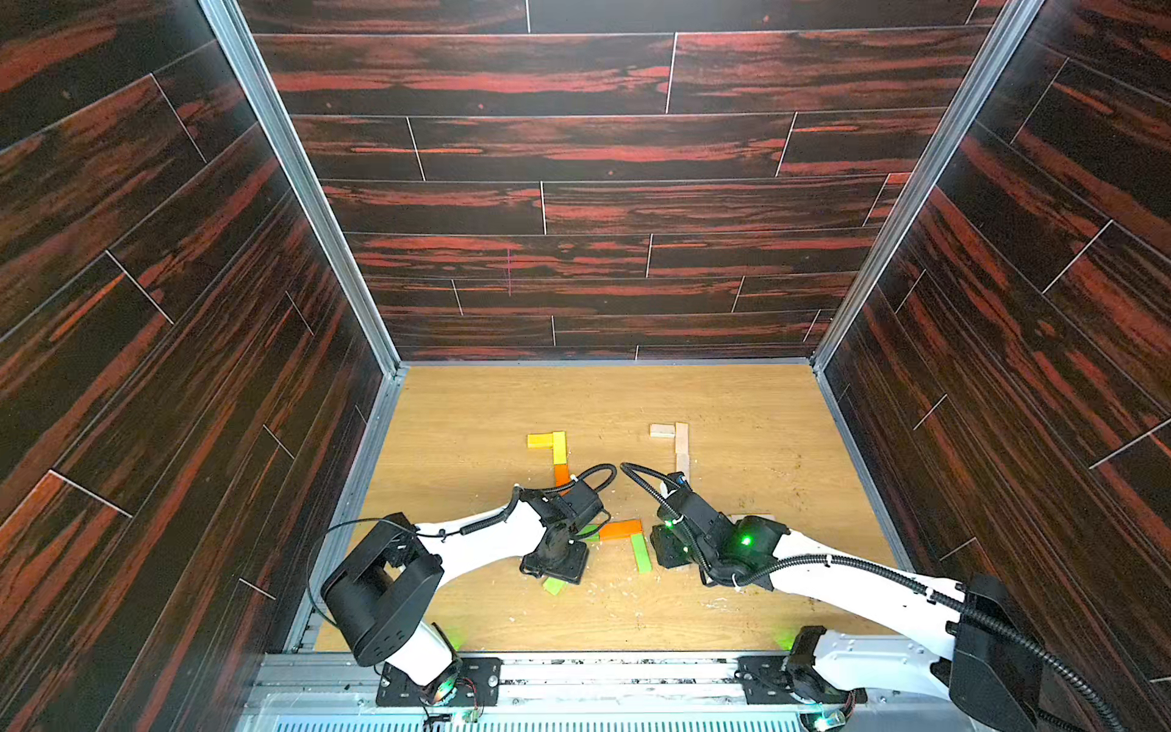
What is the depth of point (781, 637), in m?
0.799
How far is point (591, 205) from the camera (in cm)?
89.3
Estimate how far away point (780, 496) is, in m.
0.964
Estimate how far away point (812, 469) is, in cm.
101.7
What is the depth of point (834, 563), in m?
0.502
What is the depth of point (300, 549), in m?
0.872
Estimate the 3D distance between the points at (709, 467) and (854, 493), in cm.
31.2
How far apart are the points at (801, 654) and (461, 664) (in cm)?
50.5
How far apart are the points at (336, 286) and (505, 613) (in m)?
0.792
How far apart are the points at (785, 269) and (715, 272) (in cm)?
15.9
